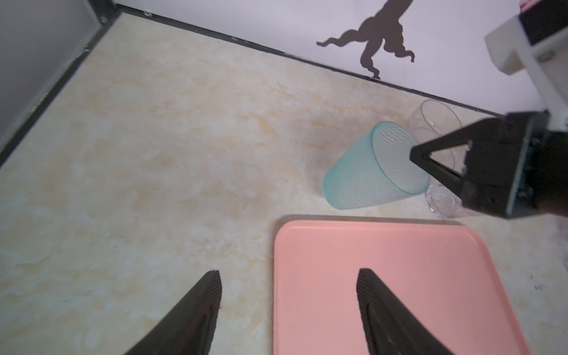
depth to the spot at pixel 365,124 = 42.9 cm
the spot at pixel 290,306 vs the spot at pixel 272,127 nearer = the spot at pixel 290,306
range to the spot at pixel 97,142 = 28.4 cm
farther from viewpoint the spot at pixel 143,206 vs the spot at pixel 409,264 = the spot at pixel 409,264
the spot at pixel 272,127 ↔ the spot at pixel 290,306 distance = 26.5 cm
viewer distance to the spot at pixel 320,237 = 30.0 cm
